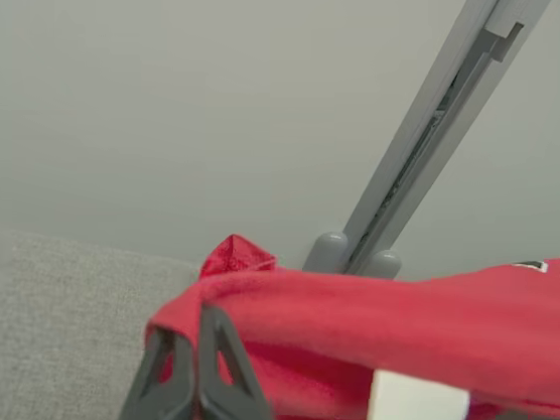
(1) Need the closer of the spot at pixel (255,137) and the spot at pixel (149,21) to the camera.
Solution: the spot at pixel (149,21)
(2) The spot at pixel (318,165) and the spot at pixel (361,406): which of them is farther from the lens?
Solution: the spot at pixel (318,165)
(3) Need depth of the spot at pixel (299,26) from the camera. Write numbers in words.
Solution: fifty centimetres
